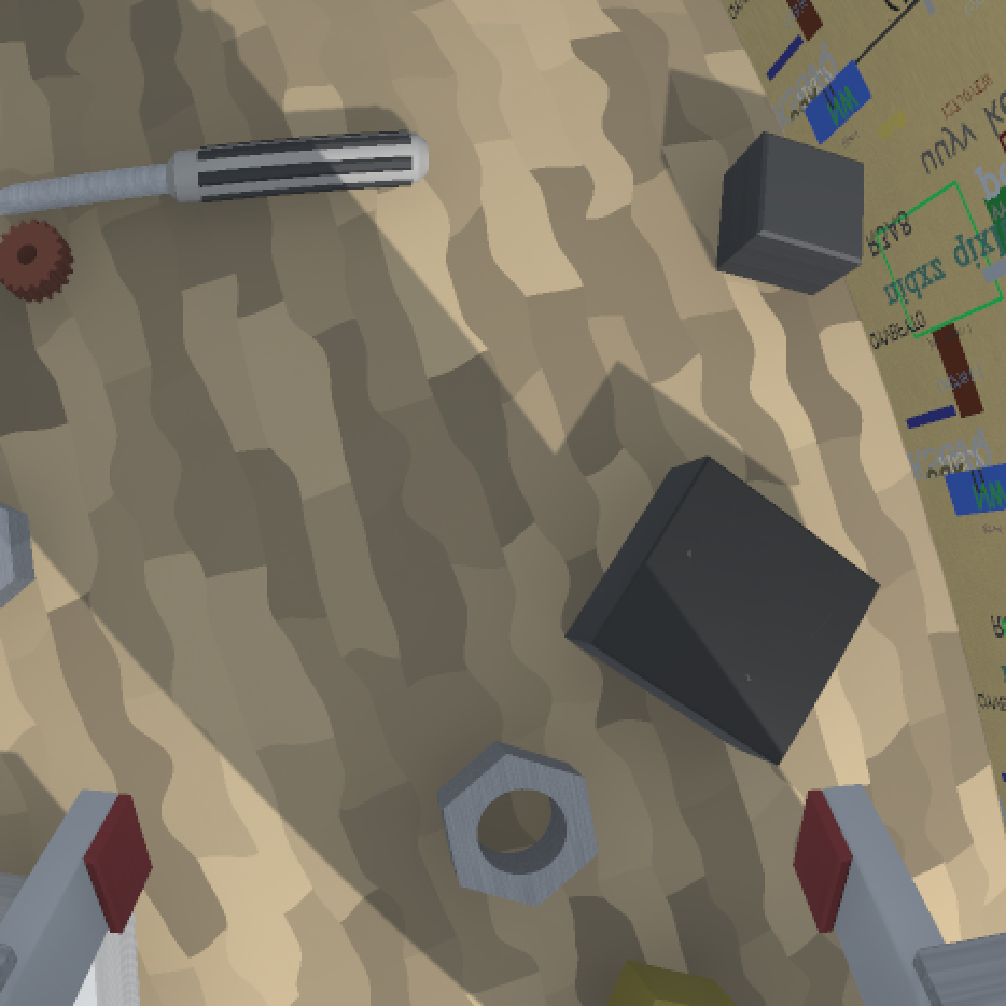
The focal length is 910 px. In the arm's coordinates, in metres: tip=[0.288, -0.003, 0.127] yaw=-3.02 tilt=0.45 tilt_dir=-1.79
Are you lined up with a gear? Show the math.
Gear: pixel (33, 261)
Where the gripper would land: (410, 706)
Gap right in the picture: about -0.110 m
Gap up in the picture: about 0.125 m
Picture right, in the arm's axes = (cos(yaw), sin(yaw)) = (cos(-3.02), sin(-3.02)) = (-0.993, -0.121)
Picture up, in the arm's axes = (-sin(yaw), cos(yaw)) = (0.121, -0.993)
Move = gap right * picture right + gap up * picture up = -0.110 * (-0.993, -0.121) + 0.125 * (0.121, -0.993) = (0.124, -0.111) m
Goal = tip + move = (0.288, -0.003) + (0.124, -0.111) = (0.412, -0.114) m
Distance to move = sqrt(0.124^2 + (-0.111)^2) = 0.166 m
Lined up (within 0.02 m)? 0.166 >= 0.02, so no
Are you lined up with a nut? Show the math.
Nut: pixel (537, 860)
Where the gripper would land: (410, 706)
Gap right in the picture: about 0.033 m
Gap up in the picture: about -0.043 m
Picture right, in the arm's axes = (cos(yaw), sin(yaw)) = (cos(-3.02), sin(-3.02)) = (-0.993, -0.121)
Picture up, in the arm's axes = (-sin(yaw), cos(yaw)) = (0.121, -0.993)
Move = gap right * picture right + gap up * picture up = 0.033 * (-0.993, -0.121) + (-0.043) * (0.121, -0.993) = (-0.038, 0.039) m
Goal = tip + move = (0.288, -0.003) + (-0.038, 0.039) = (0.250, 0.036) m
Distance to move = sqrt((-0.038)^2 + 0.039^2) = 0.054 m
Lined up (within 0.02 m)? 0.054 >= 0.02, so no
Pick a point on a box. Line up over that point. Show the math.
Box: pixel (724, 610)
Where the gripper would land: (410, 706)
Gap right in the picture: about 0.081 m
Gap up in the picture: about 0.025 m
Picture right, in the arm's axes = (cos(yaw), sin(yaw)) = (cos(-3.02), sin(-3.02)) = (-0.993, -0.121)
Picture up, in the arm's axes = (-sin(yaw), cos(yaw)) = (0.121, -0.993)
Move = gap right * picture right + gap up * picture up = 0.081 * (-0.993, -0.121) + 0.025 * (0.121, -0.993) = (-0.077, -0.035) m
Goal = tip + move = (0.288, -0.003) + (-0.077, -0.035) = (0.211, -0.038) m
Distance to move = sqrt((-0.077)^2 + (-0.035)^2) = 0.085 m
Lined up already (within 0.02 m)? 0.085 >= 0.02, so no
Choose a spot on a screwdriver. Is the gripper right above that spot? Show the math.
Screwdriver: pixel (235, 173)
Where the gripper would land: (410, 706)
Gap right in the picture: about -0.050 m
Gap up in the picture: about 0.149 m
Picture right, in the arm's axes = (cos(yaw), sin(yaw)) = (cos(-3.02), sin(-3.02)) = (-0.993, -0.121)
Picture up, in the arm's axes = (-sin(yaw), cos(yaw)) = (0.121, -0.993)
Move = gap right * picture right + gap up * picture up = -0.050 * (-0.993, -0.121) + 0.149 * (0.121, -0.993) = (0.068, -0.142) m
Goal = tip + move = (0.288, -0.003) + (0.068, -0.142) = (0.356, -0.145) m
Distance to move = sqrt(0.068^2 + (-0.142)^2) = 0.157 m
Lined up (within 0.02 m)? 0.157 >= 0.02, so no
